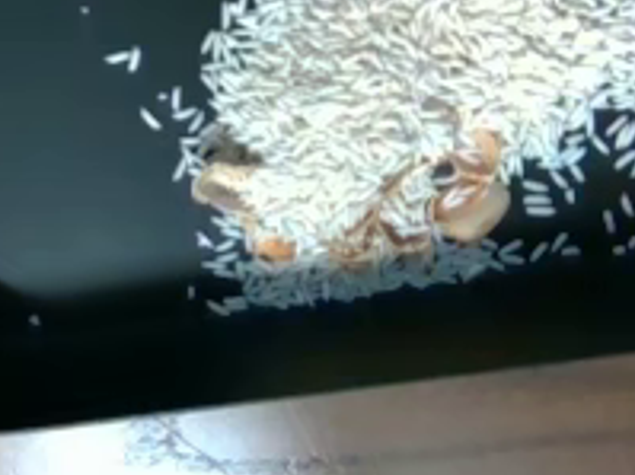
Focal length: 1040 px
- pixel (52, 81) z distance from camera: 0.270 m.
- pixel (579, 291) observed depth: 0.295 m.
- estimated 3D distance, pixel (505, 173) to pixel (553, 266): 0.029 m.
